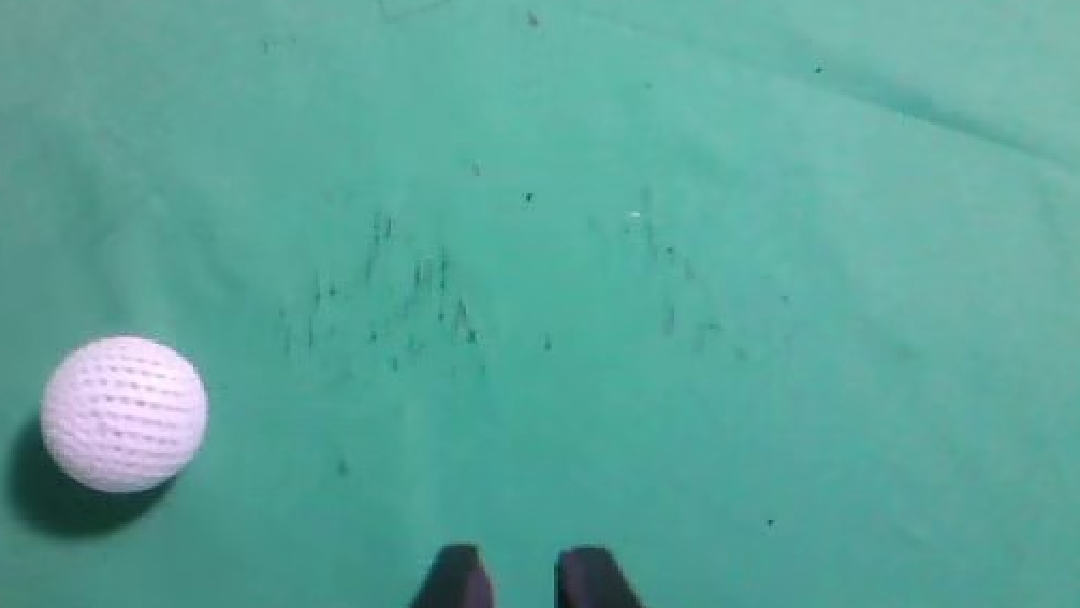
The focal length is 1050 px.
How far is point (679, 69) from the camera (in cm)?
31.1
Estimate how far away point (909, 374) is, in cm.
29.9
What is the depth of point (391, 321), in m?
0.301
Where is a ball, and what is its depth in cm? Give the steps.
Position in the image: (125, 407)
Edge pixels: (124, 336), (124, 493)
Size in pixels = 493 - 336 = 157 px
Physical size: about 4.0 cm
Depth = focal length * physical size / size in pixels = 1050 * 4.0 / 157 = 26.8 cm
